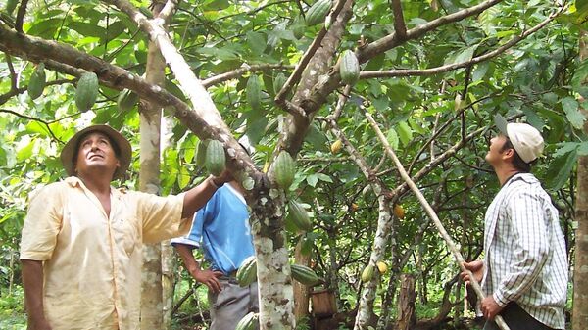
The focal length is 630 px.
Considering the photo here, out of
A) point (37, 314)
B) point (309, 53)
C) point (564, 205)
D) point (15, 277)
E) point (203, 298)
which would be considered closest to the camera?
point (309, 53)

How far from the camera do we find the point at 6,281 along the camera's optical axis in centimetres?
1230

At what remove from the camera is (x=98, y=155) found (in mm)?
2018

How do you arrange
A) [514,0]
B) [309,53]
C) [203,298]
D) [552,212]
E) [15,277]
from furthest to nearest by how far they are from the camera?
[15,277], [203,298], [514,0], [552,212], [309,53]

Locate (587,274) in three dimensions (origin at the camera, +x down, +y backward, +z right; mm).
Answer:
(467, -2676, 1249)

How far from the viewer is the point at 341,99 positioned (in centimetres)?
308

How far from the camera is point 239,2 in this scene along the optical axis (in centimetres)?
269

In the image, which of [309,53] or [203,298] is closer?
[309,53]

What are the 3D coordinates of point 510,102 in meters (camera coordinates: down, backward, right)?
(-0.26, -2.62, 0.90)

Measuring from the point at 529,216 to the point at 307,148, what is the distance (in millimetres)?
2005

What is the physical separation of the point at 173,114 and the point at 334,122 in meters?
1.65

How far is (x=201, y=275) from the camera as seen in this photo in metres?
2.47

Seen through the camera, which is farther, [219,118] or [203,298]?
[203,298]

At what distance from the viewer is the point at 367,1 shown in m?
2.33

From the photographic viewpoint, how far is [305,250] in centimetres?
365

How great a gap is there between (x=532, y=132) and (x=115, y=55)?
59.7 inches

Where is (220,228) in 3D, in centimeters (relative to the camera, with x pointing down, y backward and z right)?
(26, -252, -29)

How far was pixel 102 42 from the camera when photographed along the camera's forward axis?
2.21 m

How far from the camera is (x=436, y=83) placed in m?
3.49

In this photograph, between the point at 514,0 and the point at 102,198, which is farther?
the point at 514,0

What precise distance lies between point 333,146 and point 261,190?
2.04 meters

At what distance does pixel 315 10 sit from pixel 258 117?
20.7 inches

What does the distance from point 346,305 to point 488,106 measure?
14.4 feet
